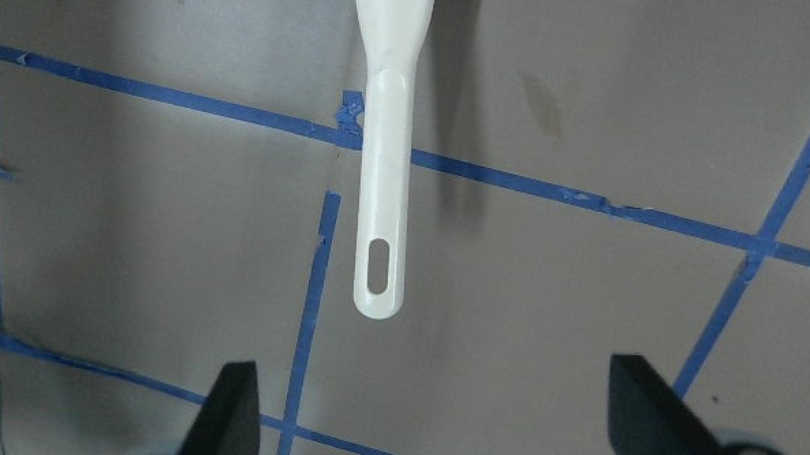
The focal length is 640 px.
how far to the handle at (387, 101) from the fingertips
124 millimetres from the fingertips.
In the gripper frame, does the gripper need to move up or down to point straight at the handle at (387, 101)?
Move up.
